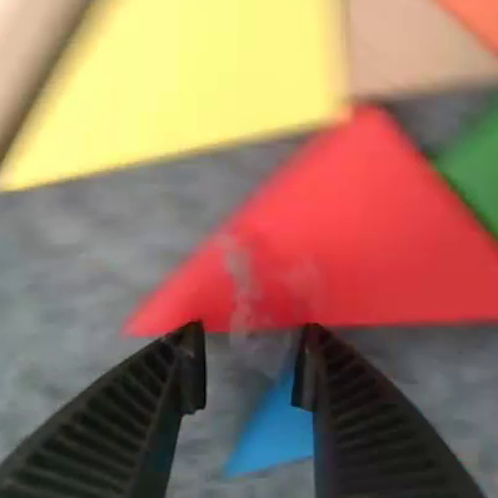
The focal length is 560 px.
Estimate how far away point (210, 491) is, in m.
0.143
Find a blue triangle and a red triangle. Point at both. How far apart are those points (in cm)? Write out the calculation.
Blue triangle: pixel (278, 436), depth ≈ 13.1 cm
Red triangle: pixel (358, 235), depth ≈ 11.8 cm
Gap in the image plane ≈ 4.9 cm
Depth gap = 13.1 − 11.8 = 1.3 cm
Distance = √(gap in the image plane² + depth gap²) = √(4.9² + 1.3²) = 5.1 cm
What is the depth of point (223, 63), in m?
0.105
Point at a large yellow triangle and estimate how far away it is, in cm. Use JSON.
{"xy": [200, 50], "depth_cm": 10.4}
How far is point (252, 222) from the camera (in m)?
0.118
